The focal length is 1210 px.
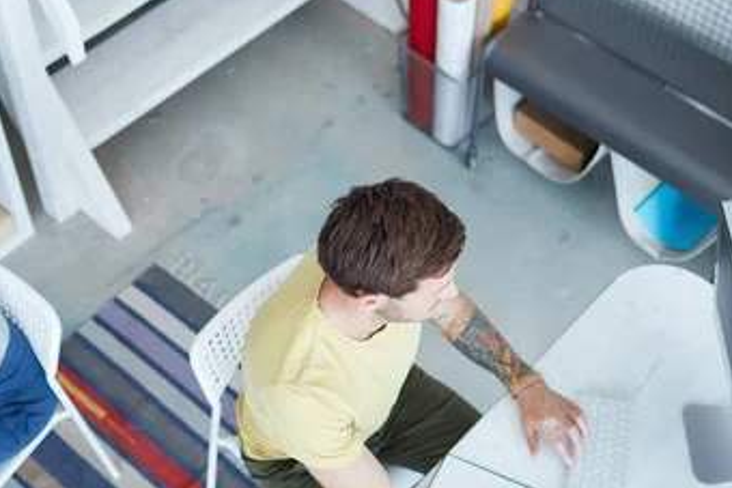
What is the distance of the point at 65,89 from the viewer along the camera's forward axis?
3.32 meters

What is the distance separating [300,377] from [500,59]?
151 centimetres

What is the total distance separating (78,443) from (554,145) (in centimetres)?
152

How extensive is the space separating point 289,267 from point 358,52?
1.64m

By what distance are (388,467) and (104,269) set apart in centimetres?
125

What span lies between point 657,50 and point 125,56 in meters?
1.44

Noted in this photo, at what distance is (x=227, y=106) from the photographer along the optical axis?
12.1 feet

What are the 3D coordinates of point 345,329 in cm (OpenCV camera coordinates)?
(-3, 14, 199)

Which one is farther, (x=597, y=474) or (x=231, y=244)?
(x=231, y=244)

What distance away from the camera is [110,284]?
3.29 metres

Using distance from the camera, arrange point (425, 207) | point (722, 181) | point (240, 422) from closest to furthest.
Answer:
point (425, 207)
point (240, 422)
point (722, 181)

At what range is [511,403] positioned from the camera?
219 centimetres

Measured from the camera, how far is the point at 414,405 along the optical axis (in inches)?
95.5

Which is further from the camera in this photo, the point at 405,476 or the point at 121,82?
the point at 121,82

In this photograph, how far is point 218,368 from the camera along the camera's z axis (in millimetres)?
2328

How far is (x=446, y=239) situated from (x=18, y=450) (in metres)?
1.07

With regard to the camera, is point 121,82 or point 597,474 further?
point 121,82

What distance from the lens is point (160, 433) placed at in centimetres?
299

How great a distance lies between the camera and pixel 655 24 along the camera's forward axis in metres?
3.24

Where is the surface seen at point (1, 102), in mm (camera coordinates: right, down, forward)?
(-1068, -417, 3483)

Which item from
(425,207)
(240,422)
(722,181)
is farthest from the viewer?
(722,181)

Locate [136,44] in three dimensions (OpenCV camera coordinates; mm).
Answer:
(-655, -573, 3432)

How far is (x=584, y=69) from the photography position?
3.16m
